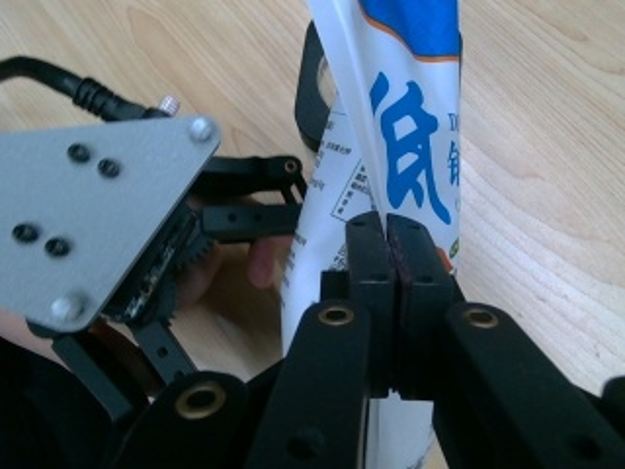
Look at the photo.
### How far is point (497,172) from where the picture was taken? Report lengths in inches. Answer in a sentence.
Point (497,172) lies at roughly 10.1 inches from the camera.

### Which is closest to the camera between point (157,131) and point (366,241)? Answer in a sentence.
Of point (157,131) and point (366,241), the lower depth value goes to point (366,241).

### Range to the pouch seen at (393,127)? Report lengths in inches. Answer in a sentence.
The camera sees the pouch seen at (393,127) at a depth of 4.5 inches.

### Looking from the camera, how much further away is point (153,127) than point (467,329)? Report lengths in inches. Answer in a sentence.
Subtracting the depth of point (467,329) from that of point (153,127) gives 2.1 inches.

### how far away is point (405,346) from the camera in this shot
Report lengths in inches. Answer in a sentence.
The distance from the camera to point (405,346) is 3.2 inches.

